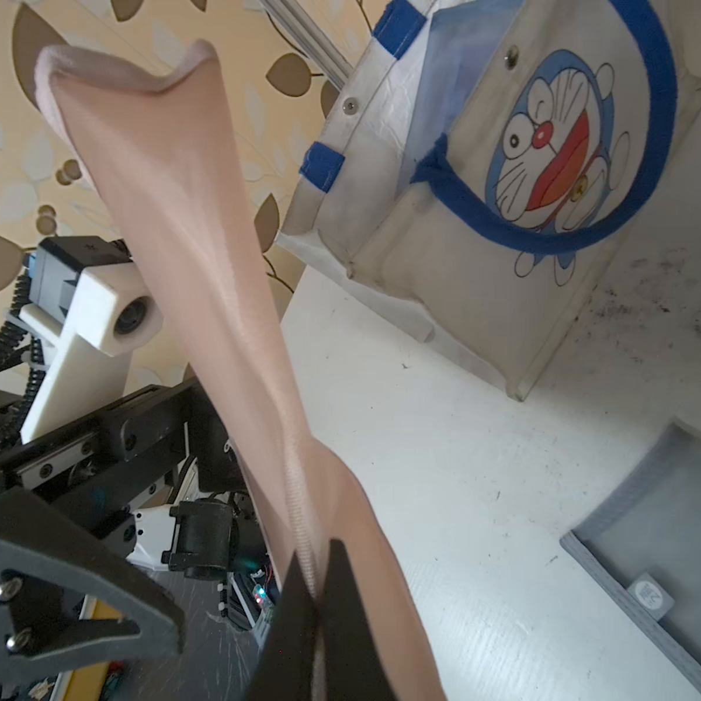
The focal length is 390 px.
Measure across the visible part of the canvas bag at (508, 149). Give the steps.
Actual size ≈ 27.0 cm
Edge pixels: (359, 61), (630, 221)
Size in pixels = √((630 − 359)² + (221 − 61)²) = 315 px
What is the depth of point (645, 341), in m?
0.322
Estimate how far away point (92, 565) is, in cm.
14.2
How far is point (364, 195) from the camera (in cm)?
40.5
